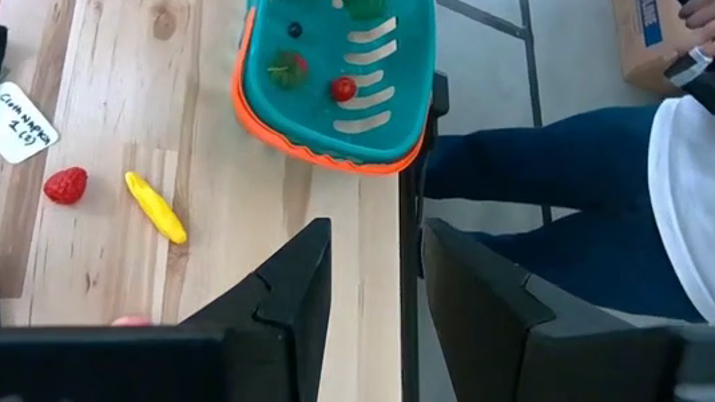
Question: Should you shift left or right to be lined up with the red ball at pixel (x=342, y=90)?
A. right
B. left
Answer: B

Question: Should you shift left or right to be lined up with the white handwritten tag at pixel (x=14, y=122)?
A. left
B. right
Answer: A

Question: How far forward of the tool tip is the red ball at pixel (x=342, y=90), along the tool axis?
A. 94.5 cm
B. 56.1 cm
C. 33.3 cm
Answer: C

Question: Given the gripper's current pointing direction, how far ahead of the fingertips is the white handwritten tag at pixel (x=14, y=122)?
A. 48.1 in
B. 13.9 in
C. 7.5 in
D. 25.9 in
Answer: C

